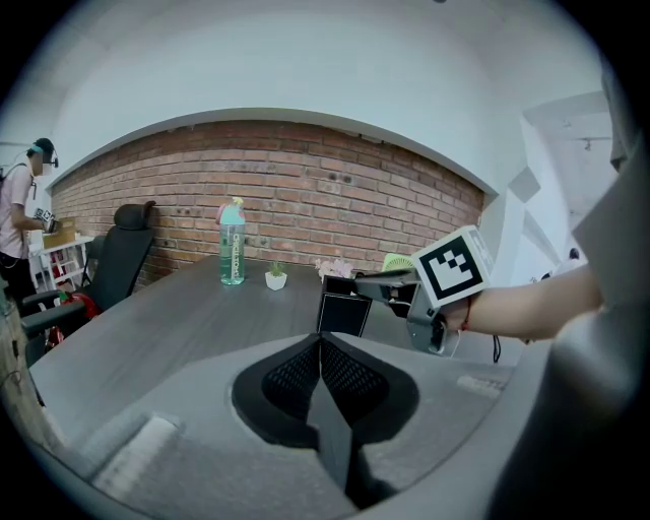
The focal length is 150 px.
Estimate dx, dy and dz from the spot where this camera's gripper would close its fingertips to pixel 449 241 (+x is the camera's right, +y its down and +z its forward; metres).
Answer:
(0.118, -0.071, 0.019)

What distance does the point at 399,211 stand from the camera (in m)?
0.764

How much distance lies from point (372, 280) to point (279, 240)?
59.6 cm

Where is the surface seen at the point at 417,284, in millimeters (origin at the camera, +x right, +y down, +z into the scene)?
(110, 32, 163)

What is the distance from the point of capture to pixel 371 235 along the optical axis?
779 mm

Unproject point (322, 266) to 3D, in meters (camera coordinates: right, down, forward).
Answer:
(-0.009, 0.032, 0.579)

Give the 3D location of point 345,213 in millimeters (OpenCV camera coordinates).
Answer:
(103, -220, 736)

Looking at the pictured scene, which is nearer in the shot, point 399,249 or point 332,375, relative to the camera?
point 332,375

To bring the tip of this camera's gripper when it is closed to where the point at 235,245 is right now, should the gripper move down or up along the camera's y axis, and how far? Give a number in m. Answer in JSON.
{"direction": "up", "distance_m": 0.093}

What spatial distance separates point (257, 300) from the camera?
1.327 feet

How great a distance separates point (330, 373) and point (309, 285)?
0.461 metres

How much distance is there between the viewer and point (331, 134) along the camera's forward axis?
627 millimetres

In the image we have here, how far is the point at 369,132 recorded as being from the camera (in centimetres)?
57.2

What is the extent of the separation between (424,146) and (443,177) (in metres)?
0.306

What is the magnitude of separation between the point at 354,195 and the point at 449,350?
0.713 metres

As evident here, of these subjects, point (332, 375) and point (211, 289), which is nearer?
point (332, 375)

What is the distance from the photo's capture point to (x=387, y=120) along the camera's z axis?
51.1 cm

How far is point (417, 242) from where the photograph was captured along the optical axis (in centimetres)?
82.1

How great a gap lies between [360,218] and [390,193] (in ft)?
0.718

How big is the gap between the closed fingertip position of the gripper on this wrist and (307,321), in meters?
0.269

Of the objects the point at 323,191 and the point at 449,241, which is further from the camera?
the point at 323,191

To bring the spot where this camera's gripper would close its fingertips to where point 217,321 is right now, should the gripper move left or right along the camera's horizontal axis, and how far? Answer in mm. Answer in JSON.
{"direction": "left", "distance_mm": 246}

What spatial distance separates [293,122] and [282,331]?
34.09 inches

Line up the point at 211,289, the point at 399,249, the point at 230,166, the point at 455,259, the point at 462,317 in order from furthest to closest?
the point at 399,249, the point at 230,166, the point at 211,289, the point at 462,317, the point at 455,259

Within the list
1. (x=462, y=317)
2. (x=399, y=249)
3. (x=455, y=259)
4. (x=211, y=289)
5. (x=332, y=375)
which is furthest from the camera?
(x=399, y=249)

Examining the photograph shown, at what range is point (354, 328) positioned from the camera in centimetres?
27.1

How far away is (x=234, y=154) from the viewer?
598 mm
